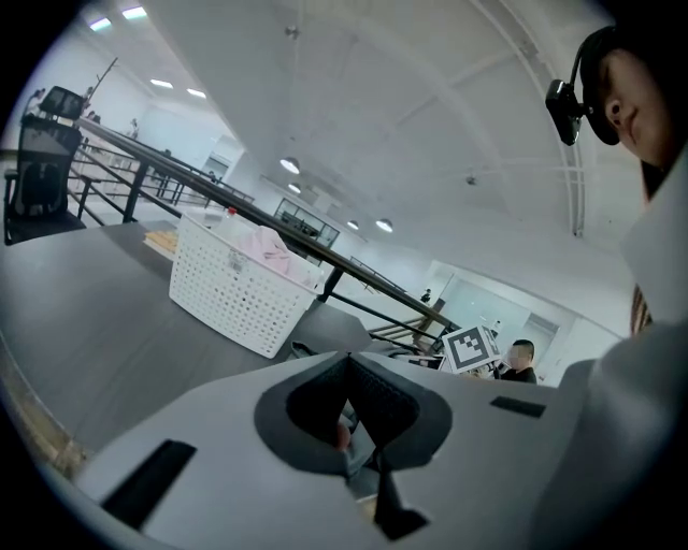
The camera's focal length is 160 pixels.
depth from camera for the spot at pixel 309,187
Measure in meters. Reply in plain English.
The spot at pixel 309,187 appears at a camera distance of 5.79 m.
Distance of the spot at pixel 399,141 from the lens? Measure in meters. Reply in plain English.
The spot at pixel 399,141 is at a depth of 2.70 m.
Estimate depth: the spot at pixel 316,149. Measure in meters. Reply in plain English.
Relative to the camera, the spot at pixel 316,149 sits at a depth of 3.99 m.
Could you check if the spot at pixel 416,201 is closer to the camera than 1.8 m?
Nope
